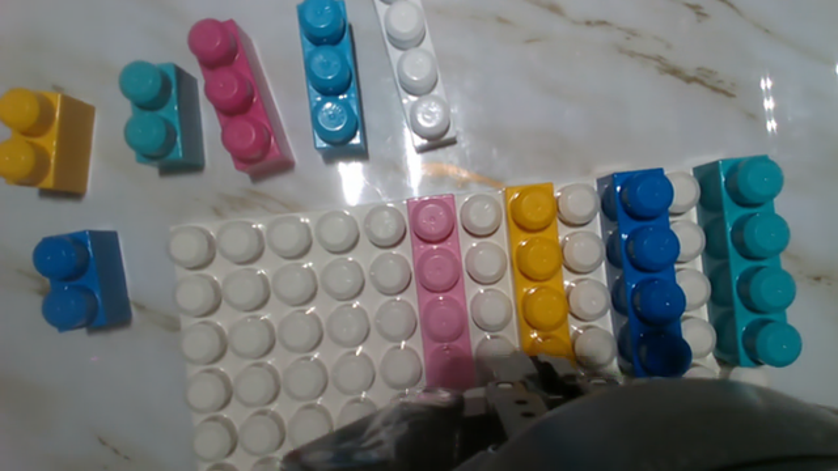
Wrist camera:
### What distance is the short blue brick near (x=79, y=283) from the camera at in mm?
382 millimetres.

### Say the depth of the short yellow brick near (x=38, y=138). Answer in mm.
386 millimetres.

